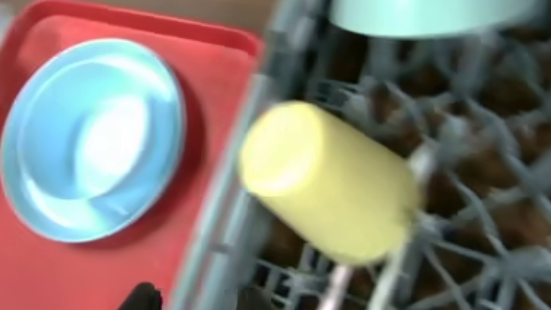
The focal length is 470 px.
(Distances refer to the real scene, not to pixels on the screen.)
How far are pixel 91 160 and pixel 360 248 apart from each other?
0.250 meters

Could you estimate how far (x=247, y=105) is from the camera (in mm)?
280

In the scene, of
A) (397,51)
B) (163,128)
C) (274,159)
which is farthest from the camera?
(163,128)

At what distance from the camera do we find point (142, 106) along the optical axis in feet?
1.318

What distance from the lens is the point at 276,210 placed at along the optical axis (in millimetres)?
254

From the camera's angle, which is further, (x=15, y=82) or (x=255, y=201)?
(x=15, y=82)

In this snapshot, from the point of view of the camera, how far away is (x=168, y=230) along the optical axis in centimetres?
37.5

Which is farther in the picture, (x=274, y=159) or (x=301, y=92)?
(x=301, y=92)

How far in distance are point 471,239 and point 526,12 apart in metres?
0.139

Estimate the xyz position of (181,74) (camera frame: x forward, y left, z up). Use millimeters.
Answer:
(409, 84, 71)

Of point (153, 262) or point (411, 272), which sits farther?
point (153, 262)

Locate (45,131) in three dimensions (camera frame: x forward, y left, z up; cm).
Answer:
(41.2, 21.3, 2.1)

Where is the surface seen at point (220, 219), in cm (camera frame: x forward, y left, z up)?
(27.6, 3.3, -3.7)

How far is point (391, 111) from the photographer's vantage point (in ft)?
1.152

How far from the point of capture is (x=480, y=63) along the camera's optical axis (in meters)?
0.301

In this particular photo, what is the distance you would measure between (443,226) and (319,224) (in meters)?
0.109

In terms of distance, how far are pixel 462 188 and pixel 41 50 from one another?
15.87 inches

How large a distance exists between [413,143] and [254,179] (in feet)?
0.450

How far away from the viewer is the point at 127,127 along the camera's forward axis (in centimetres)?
40.2

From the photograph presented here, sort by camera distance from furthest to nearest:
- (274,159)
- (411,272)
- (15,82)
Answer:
(15,82) → (411,272) → (274,159)

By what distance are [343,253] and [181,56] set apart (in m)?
0.233

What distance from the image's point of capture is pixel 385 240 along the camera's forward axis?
0.910ft

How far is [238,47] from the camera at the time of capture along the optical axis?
40.1cm
